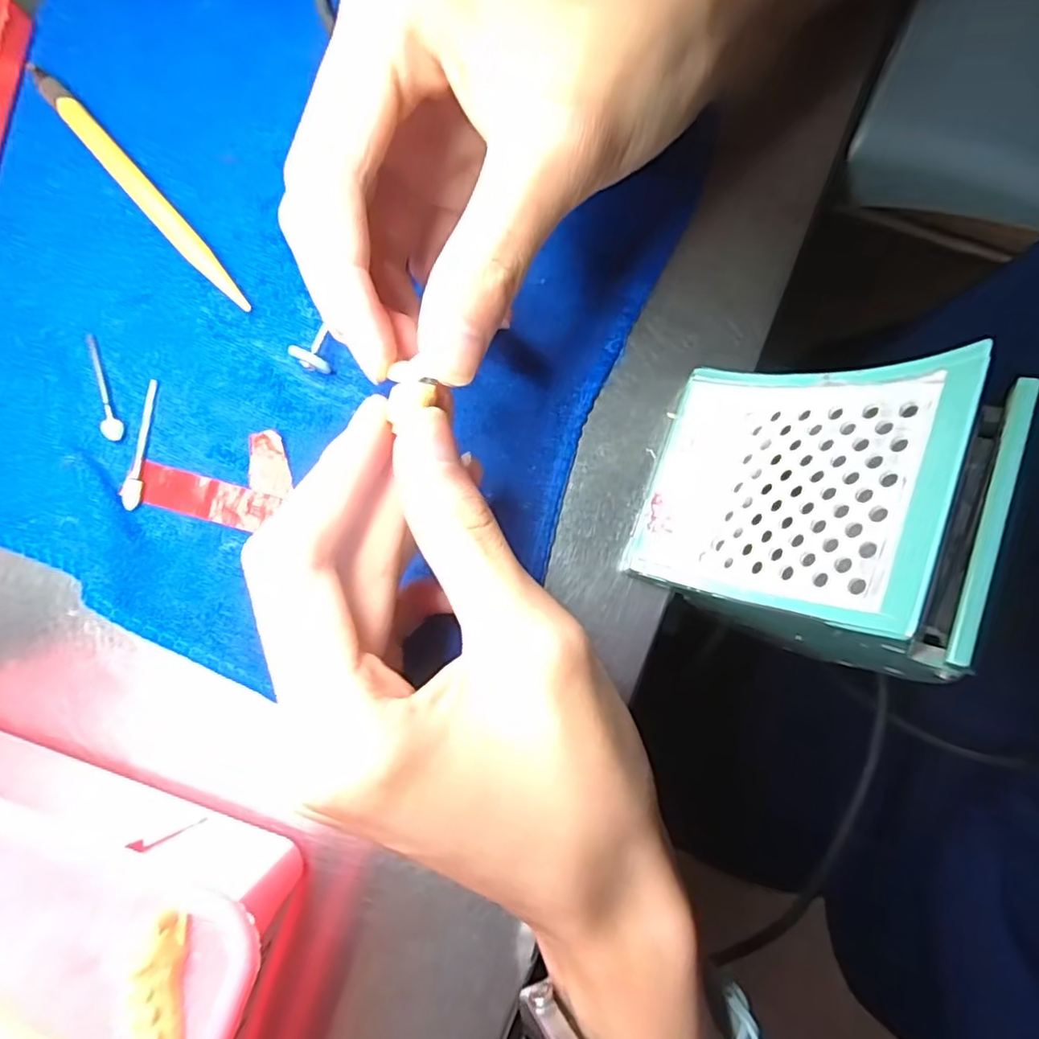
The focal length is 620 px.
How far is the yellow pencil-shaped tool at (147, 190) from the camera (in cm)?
23.3
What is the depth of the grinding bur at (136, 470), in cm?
21.7
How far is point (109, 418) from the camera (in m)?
0.22
